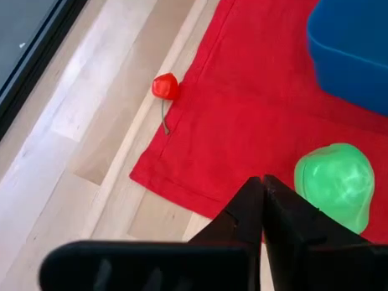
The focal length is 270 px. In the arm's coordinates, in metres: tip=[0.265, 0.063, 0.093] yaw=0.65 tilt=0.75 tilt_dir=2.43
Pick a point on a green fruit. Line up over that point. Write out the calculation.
Green fruit: at (338, 184)
Going straight down, the gripper lands at: (270, 218)
Gap right in the image ≈ 0.043 m
Gap up in the image ≈ 0.014 m
Image right, in the arm's axes = (cos(yaw), sin(yaw)) = (cos(0.65), sin(0.65)) = (0.796, 0.605)
Image up, in the arm's axes = (-sin(yaw), cos(yaw)) = (-0.605, 0.796)
Move = gap right * image right + gap up * image up = 0.043 * (0.796, 0.605) + 0.014 * (-0.605, 0.796) = (0.026, 0.037) m
Goal = tip + move = (0.265, 0.063) + (0.026, 0.037) = (0.291, 0.100) m
Length of the move = sqrt(0.026^2 + 0.037^2) = 0.045 m
Lined up to begin with (within 0.02 m)? 0.045 >= 0.02, so no
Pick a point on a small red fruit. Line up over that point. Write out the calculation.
Small red fruit: at (164, 86)
Going straight down, the gripper lands at: (270, 218)
Gap right in the image ≈ -0.085 m
Gap up in the image ≈ 0.113 m
Image right, in the arm's axes = (cos(yaw), sin(yaw)) = (cos(0.65), sin(0.65)) = (0.796, 0.605)
Image up, in the arm's axes = (-sin(yaw), cos(yaw)) = (-0.605, 0.796)
Move = gap right * image right + gap up * image up = -0.085 * (0.796, 0.605) + 0.113 * (-0.605, 0.796) = (-0.136, 0.039) m
Goal = tip + move = (0.265, 0.063) + (-0.136, 0.039) = (0.129, 0.102) m
Length of the move = sqrt((-0.136)^2 + 0.039^2) = 0.141 m
Lined up to begin with (within 0.02 m)? 0.141 >= 0.02, so no
